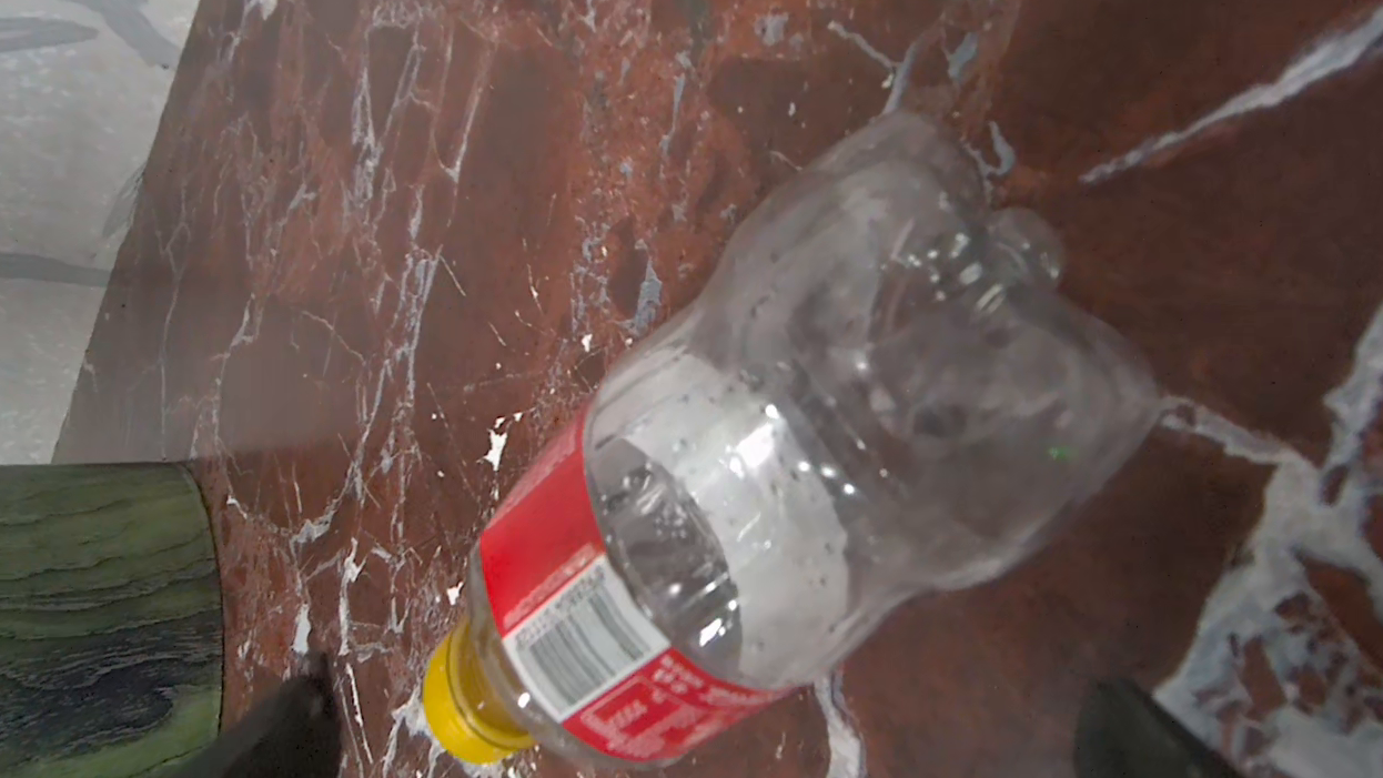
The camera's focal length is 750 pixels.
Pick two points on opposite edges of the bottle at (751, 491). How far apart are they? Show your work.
True size ≈ 5.3 cm
Endpoints: (623, 361), (879, 621)
Apparent size = √((879 − 623)² + (621 − 361)²) = 365 px
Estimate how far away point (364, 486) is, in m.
0.287
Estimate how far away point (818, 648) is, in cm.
11.0
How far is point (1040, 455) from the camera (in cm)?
9.2
